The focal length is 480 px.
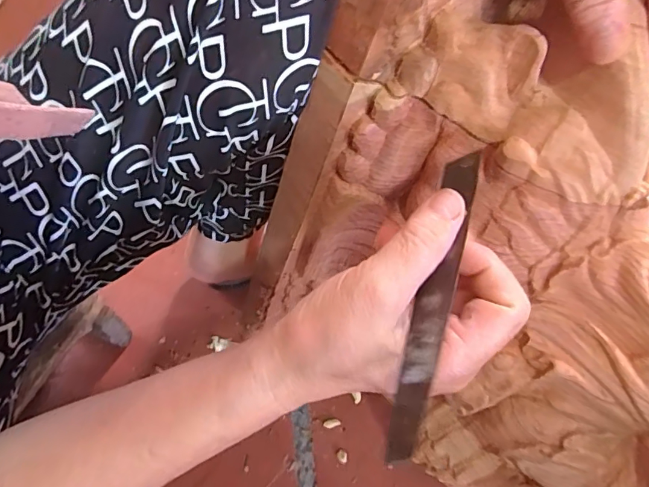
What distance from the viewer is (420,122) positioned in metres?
0.257

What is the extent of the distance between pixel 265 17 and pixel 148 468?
8.74 inches

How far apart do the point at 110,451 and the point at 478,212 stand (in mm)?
217

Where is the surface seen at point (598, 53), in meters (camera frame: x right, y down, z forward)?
(0.122, -0.084, 0.213)

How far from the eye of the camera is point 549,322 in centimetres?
27.0

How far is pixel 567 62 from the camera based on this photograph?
238 millimetres

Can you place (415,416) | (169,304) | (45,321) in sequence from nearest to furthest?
(415,416) < (45,321) < (169,304)

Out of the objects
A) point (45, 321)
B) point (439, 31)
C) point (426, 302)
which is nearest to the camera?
point (426, 302)

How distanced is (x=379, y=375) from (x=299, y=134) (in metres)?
0.165

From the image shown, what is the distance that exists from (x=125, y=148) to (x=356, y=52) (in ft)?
0.473

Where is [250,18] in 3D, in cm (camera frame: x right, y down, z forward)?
(-3.7, -11.1, 23.9)

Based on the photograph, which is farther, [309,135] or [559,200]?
[309,135]

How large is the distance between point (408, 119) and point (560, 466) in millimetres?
222

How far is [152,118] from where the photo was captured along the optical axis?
27.5 cm

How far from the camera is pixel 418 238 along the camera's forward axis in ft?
0.649

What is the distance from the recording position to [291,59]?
251mm

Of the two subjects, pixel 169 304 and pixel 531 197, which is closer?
pixel 531 197

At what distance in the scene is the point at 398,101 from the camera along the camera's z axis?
0.250 metres

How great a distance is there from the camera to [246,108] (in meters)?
0.265

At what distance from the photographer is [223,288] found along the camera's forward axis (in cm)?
57.9

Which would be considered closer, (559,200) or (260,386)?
(260,386)

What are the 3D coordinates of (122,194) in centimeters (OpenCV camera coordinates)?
(-12.9, -3.1, 30.8)
